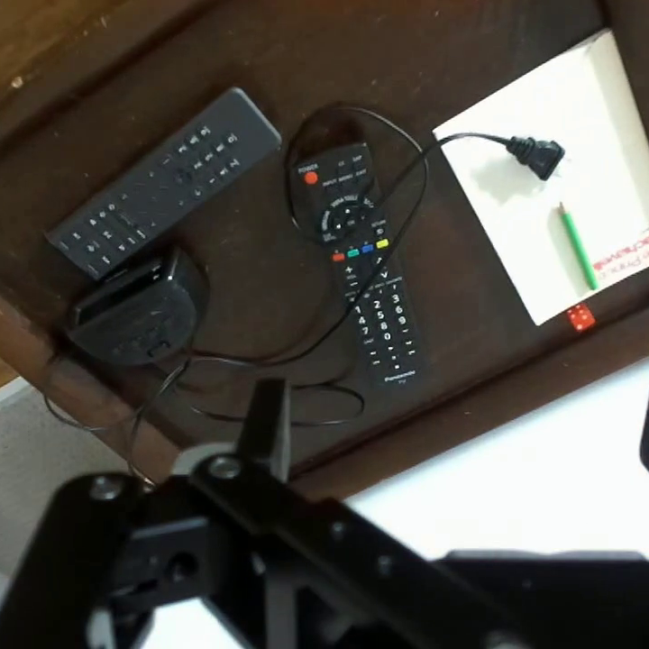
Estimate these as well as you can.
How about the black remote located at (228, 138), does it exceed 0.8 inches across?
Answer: yes
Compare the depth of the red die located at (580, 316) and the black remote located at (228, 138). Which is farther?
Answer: the red die
